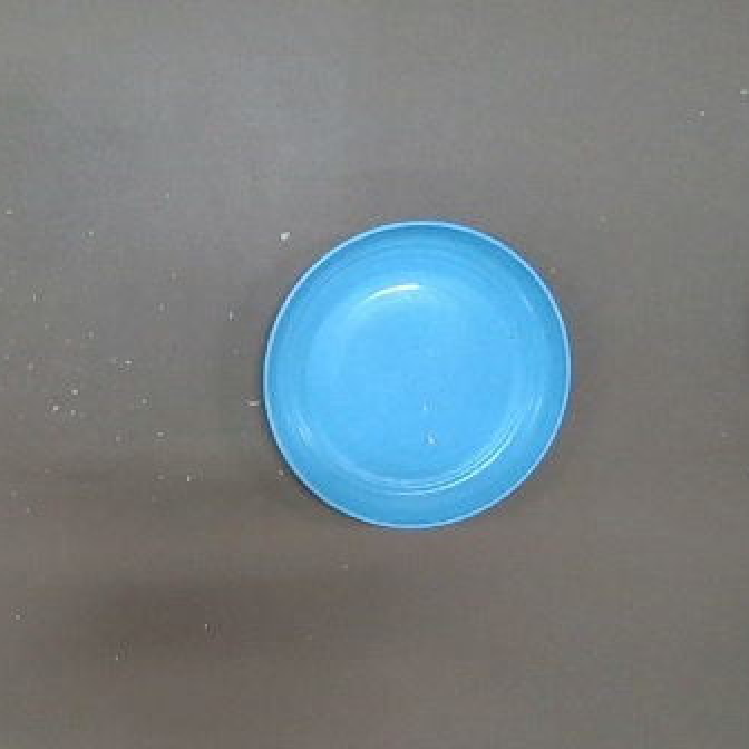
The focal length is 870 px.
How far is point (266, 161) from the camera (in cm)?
54.9
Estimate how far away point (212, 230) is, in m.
0.558
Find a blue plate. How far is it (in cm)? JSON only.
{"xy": [415, 355], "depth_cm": 57.0}
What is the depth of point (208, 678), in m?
0.621
